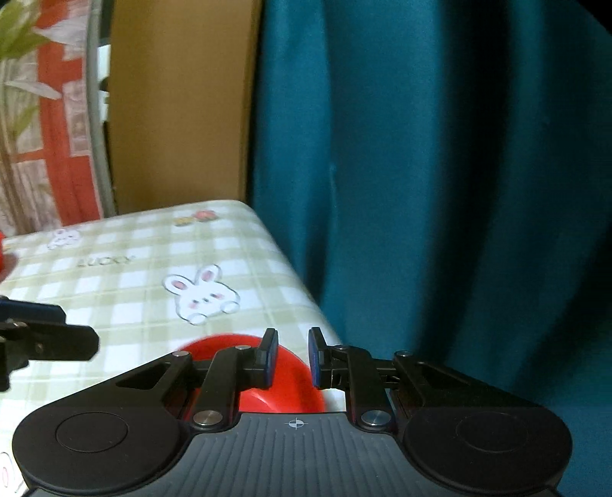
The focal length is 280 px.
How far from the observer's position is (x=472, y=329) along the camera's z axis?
0.194 m

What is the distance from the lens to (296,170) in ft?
1.436

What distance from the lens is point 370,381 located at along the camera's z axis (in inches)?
2.79

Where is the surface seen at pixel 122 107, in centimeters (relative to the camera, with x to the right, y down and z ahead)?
(-31.8, -29.5, 40.3)

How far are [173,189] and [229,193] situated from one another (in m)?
0.118

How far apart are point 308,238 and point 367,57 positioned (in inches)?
12.94

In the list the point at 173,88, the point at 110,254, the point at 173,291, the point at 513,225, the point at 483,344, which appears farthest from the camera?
the point at 173,88

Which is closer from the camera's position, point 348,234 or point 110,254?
point 348,234

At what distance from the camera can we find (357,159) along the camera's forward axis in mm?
196

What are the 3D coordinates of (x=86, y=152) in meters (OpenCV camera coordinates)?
(-0.392, -0.214, 0.406)

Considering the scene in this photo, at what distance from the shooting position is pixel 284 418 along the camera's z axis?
0.056 meters

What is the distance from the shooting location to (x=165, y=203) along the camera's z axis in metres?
0.545

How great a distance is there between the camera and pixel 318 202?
0.426m

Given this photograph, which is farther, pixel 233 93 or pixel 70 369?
pixel 233 93

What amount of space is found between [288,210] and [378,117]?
323 mm

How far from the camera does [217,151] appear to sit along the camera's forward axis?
0.513 meters

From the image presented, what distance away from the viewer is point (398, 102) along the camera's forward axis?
5.83 inches

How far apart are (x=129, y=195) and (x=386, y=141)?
526 mm

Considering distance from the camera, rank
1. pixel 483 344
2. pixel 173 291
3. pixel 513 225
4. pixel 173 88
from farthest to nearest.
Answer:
pixel 173 88
pixel 173 291
pixel 483 344
pixel 513 225

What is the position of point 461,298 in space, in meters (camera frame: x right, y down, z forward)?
(0.127, 0.025, 0.188)

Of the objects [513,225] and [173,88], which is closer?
[513,225]

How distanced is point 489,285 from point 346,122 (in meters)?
0.163

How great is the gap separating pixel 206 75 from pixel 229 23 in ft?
0.368
